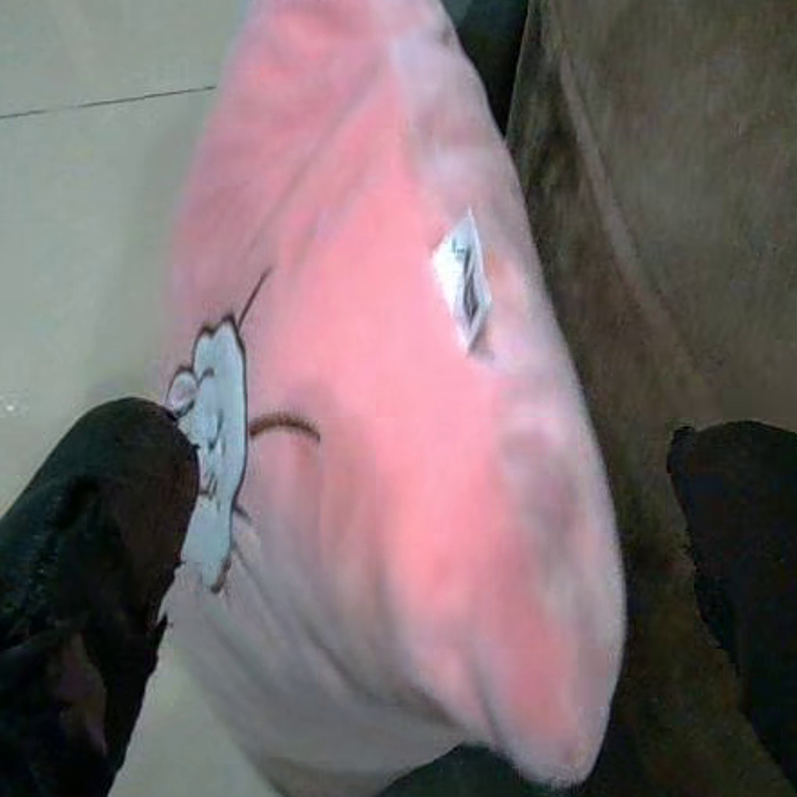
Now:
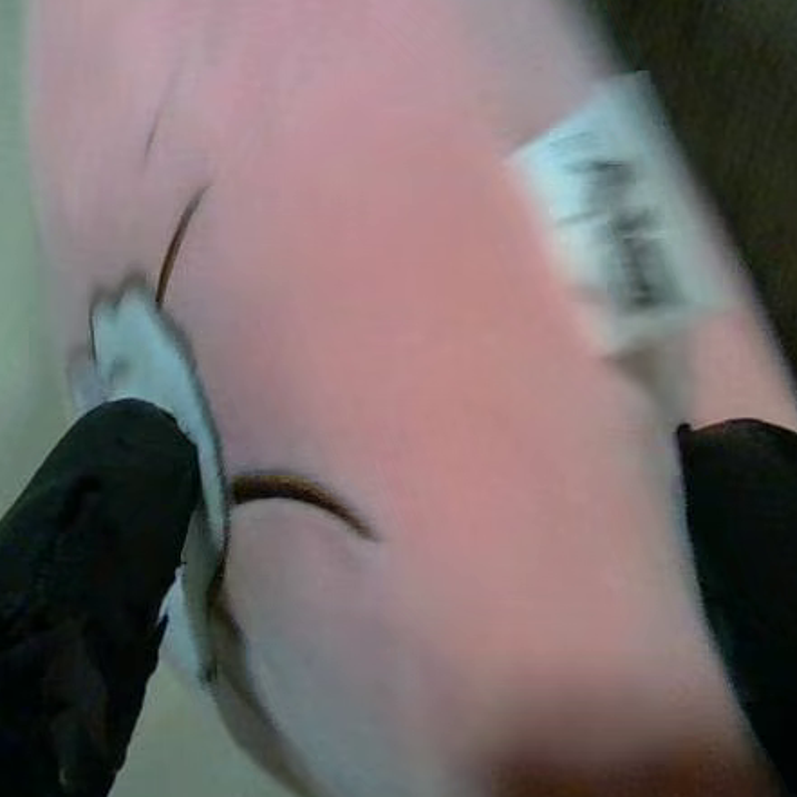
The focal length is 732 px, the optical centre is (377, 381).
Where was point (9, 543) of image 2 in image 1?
on the gripper
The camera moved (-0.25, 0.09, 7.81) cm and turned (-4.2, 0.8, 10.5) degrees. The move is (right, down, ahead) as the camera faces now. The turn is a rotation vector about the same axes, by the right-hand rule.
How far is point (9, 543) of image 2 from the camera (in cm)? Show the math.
Match in image 1: it moves with the camera, so can't triangulate
Depth ≈ 6.7 cm
